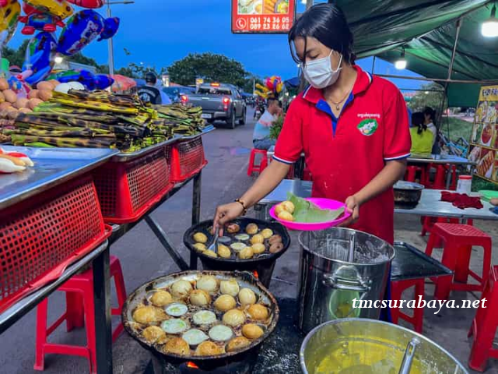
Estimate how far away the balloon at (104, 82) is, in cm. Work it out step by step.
Opposite edges: (94, 81), (114, 81)
True size ≈ 18.9 cm
Size in pixels = 114 − 94 = 20 px
Focal length ≈ 350 px
Depth = focal length × true size ÷ size in pixels = 350 × 18.9 ÷ 20 = 330.7 cm
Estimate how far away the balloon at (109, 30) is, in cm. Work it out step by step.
Opposite edges: (119, 18), (97, 40)
True size ≈ 34.9 cm
Size in pixels = √((119 − 97)² + (40 − 18)²) = 31 px
Depth = focal length × true size ÷ size in pixels = 350 × 34.9 ÷ 31 = 394.0 cm
